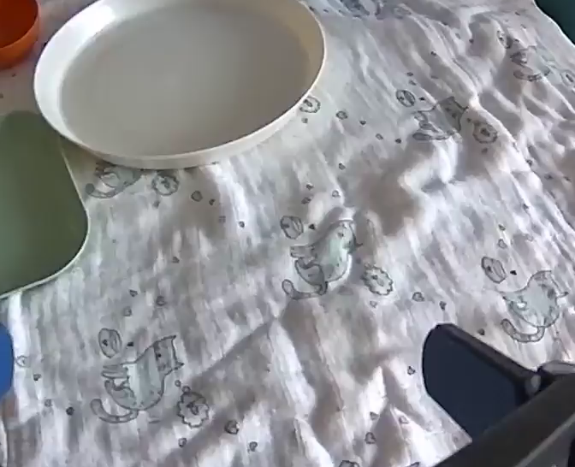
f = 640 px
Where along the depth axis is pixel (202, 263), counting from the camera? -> Approx. 30.7 cm.
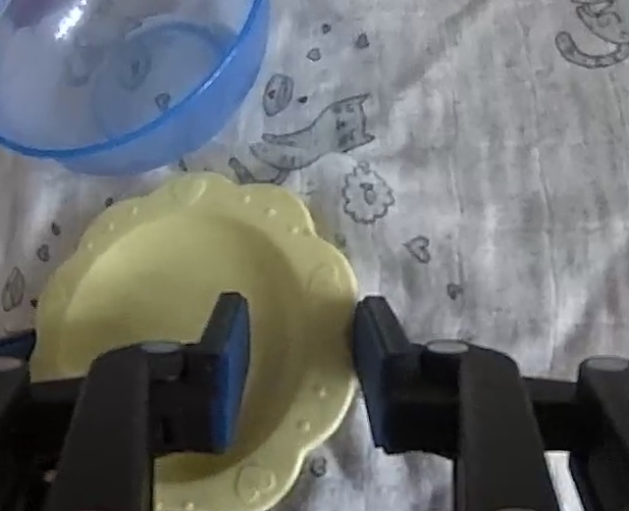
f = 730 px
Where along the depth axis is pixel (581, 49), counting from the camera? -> Approx. 18.2 cm.
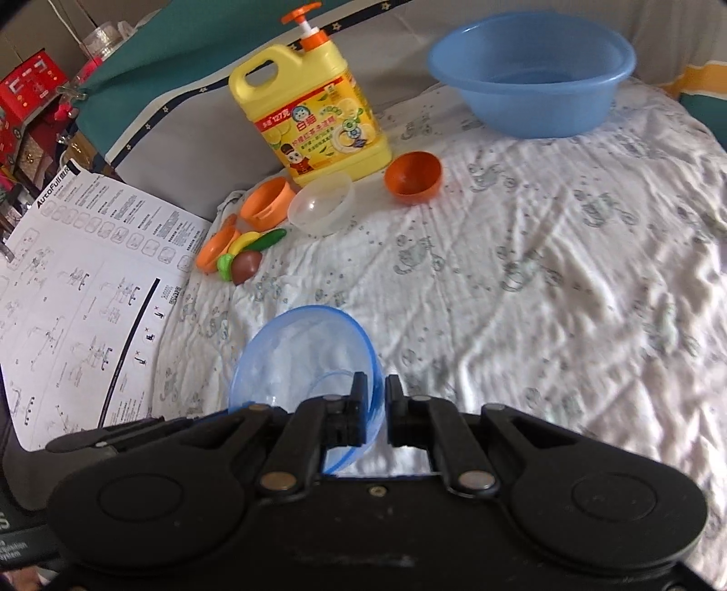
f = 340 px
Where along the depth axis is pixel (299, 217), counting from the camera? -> Approx. 40.5 cm.
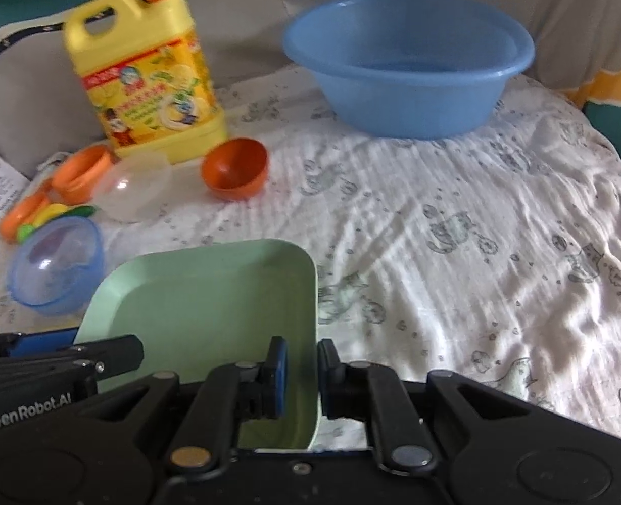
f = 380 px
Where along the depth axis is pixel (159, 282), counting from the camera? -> Approx. 19.8 cm.
